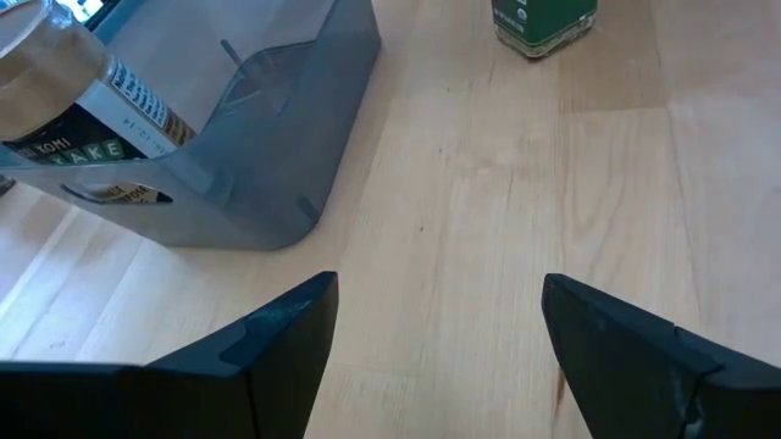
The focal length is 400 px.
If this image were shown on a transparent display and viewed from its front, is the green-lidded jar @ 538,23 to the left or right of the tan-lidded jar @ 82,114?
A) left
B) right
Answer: B
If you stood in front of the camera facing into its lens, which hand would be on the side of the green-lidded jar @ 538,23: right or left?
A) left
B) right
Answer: A
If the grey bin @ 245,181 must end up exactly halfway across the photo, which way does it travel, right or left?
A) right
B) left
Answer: A
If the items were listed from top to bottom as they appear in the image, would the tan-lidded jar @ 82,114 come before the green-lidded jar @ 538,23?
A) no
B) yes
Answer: A
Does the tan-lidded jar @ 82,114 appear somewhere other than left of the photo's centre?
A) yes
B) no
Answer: B
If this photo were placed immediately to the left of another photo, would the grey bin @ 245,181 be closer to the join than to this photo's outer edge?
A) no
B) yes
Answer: A
